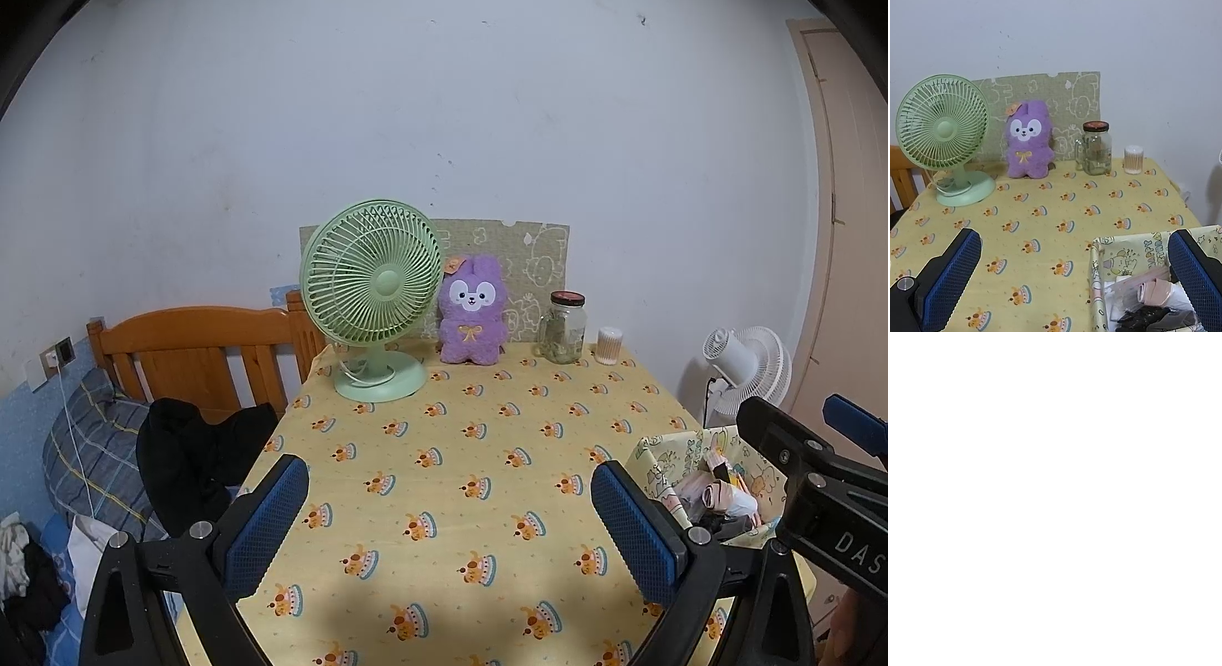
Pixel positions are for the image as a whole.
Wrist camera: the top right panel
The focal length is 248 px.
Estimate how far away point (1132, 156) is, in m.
0.68
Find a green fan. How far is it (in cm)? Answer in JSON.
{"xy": [944, 133], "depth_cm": 45.5}
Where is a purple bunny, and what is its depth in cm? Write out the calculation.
Location: (1029, 142)
Edge pixels: (1028, 101), (1030, 177)
Size in pixels = √((1030 - 1028)² + (177 - 101)²) = 76 px
Real size ≈ 22.1 cm
Distance from the camera = focal length · real size / size in pixels = 248 · 22.1 / 76 = 72.1 cm
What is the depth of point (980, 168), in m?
0.75
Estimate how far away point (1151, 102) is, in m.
0.73
